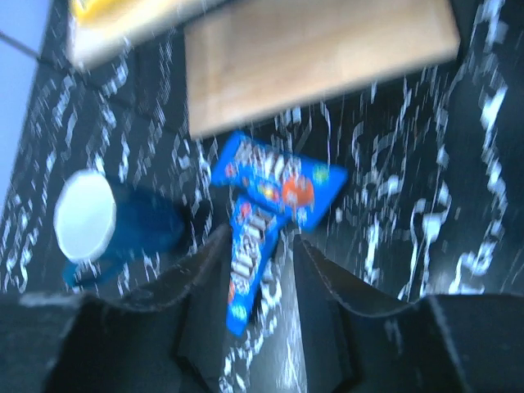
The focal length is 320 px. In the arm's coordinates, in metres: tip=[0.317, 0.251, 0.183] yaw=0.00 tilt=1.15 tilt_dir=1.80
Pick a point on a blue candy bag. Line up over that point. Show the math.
Blue candy bag: at (297, 187)
Going straight down, the gripper lands at: (347, 257)
Error right in the picture ≈ -0.038 m
Error up in the picture ≈ 0.065 m
Picture right, in the arm's axes = (cos(yaw), sin(yaw)) = (cos(0.00), sin(0.00)) = (1.000, 0.000)
Picture up, in the arm's axes = (-sin(yaw), cos(yaw)) = (0.000, 1.000)
Move = error right · picture right + error up · picture up = -0.038 · (1.000, 0.000) + 0.065 · (0.000, 1.000) = (-0.038, 0.065) m
New position = tip + move = (0.317, 0.251) + (-0.038, 0.065) = (0.279, 0.316) m
Length of the move = √((-0.038)² + 0.065²) = 0.075 m
Lined up to begin with (within 0.02 m)? 0.075 ≥ 0.02, so no
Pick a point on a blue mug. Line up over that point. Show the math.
Blue mug: at (110, 221)
Going straight down, the gripper lands at: (347, 257)
Error right in the picture ≈ -0.178 m
Error up in the picture ≈ 0.031 m
Picture right, in the arm's axes = (cos(yaw), sin(yaw)) = (cos(0.00), sin(0.00)) = (1.000, 0.000)
Picture up, in the arm's axes = (-sin(yaw), cos(yaw)) = (0.000, 1.000)
Move = error right · picture right + error up · picture up = -0.178 · (1.000, 0.000) + 0.031 · (0.000, 1.000) = (-0.178, 0.031) m
New position = tip + move = (0.317, 0.251) + (-0.178, 0.031) = (0.139, 0.282) m
Length of the move = √((-0.178)² + 0.031²) = 0.181 m
Lined up to begin with (within 0.02 m)? 0.181 ≥ 0.02, so no
